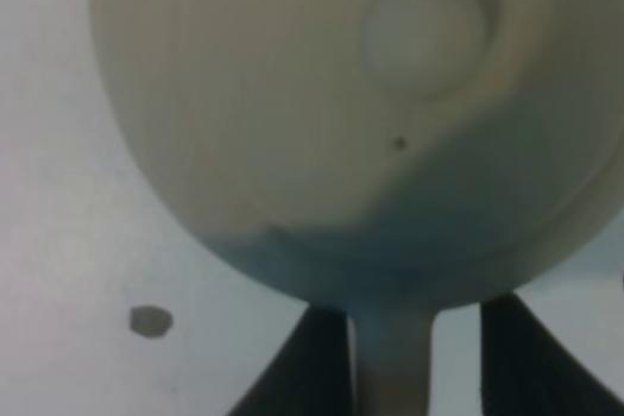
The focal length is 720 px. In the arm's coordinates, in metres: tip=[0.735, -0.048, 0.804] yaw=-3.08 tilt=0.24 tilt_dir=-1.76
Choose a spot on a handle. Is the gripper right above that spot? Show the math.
Handle: at (389, 391)
Going straight down, the gripper lands at: (397, 328)
Error right in the picture ≈ -0.002 m
Error up in the picture ≈ -0.007 m
Picture right, in the arm's axes = (cos(yaw), sin(yaw)) = (cos(-3.08), sin(-3.08)) = (-0.998, -0.062)
Picture up, in the arm's axes = (-sin(yaw), cos(yaw)) = (0.062, -0.998)
Move = error right * picture right + error up * picture up = -0.002 * (-0.998, -0.062) + (-0.007) * (0.062, -0.998) = (0.002, 0.007) m
Goal = tip + move = (0.735, -0.048) + (0.002, 0.007) = (0.737, -0.041) m
Length of the move = sqrt(0.002^2 + 0.007^2) = 0.007 m
Lined up (within 0.02 m)? 0.007 < 0.02, so yes
